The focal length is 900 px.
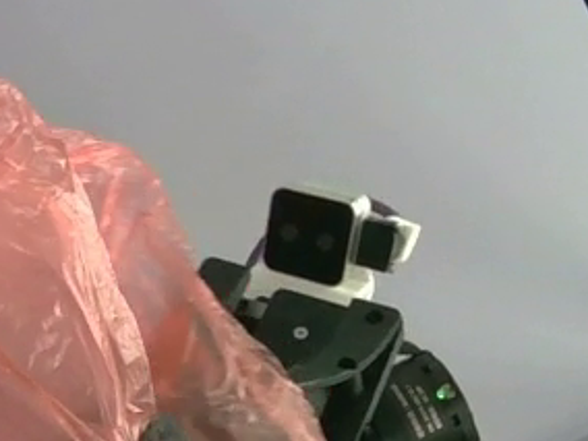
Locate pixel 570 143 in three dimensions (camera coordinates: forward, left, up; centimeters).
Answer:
(88.2, -24.8, 6.7)

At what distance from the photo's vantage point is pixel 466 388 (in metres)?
0.908

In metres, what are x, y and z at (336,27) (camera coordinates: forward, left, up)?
(0.842, -0.034, 0.172)

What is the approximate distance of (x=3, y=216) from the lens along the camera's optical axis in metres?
0.133

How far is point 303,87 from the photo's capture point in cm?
84.6

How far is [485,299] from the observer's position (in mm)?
896

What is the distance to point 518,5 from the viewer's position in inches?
33.77

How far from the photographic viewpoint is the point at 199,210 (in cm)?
85.3

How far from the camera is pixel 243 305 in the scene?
1.311 ft

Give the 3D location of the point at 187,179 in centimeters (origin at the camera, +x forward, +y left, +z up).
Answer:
(84.7, 10.2, 3.8)

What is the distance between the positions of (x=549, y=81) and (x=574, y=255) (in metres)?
0.164

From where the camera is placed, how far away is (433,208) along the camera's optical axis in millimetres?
877

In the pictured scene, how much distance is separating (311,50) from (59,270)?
734 millimetres

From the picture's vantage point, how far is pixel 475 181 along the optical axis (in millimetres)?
877
